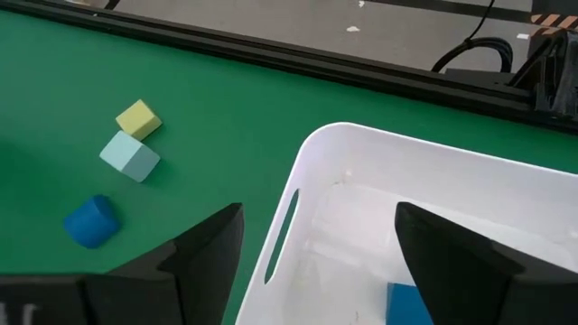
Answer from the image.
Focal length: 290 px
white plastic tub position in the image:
(433, 181)
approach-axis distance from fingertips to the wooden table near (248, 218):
Not found.
